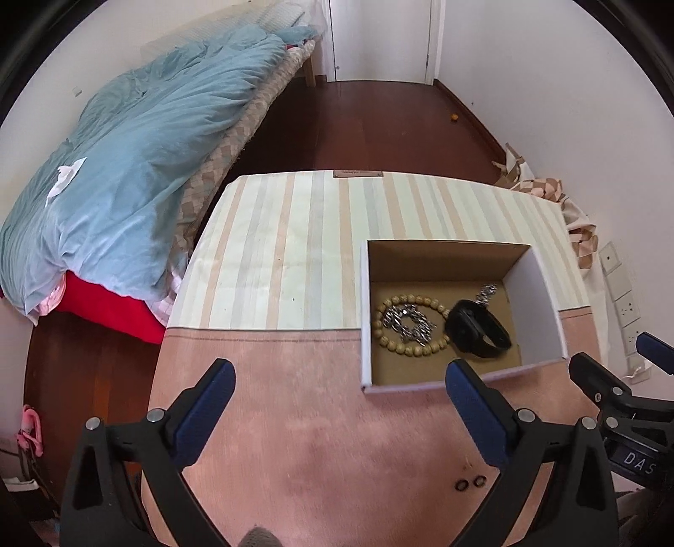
Input: How far back from the spot at pixel <423, 305> is the spot at pixel <246, 123> along the optical axis in m? Reply in plain English.
Output: by 0.271 m
Input: How far does the spot at pixel <529, 184> lie from the point of view of this shot in m? Reply in plain English.
Output: Approximately 0.606 m.
Input: Along the optical axis, what's the offset from the spot at pixel <202, 423> to the spot at pixel <362, 105> in m? Reply in plain English.
Output: Around 1.345 m deeper.
Input: Report the depth value at the spot at pixel <498, 419>. [m] Reply in plain English.
Output: It's roughly 0.063 m from the lens.
Input: In three-dimensional space, how far apart are the spot at pixel <383, 122> and the spot at pixel <246, 123> in m? Reply in plain English.
Output: I get 1.062 m.
Input: Length of the straight line joining the spot at pixel <423, 305> and the spot at pixel <202, 423> in m? Reply in plain English.
Output: Just about 0.231 m.
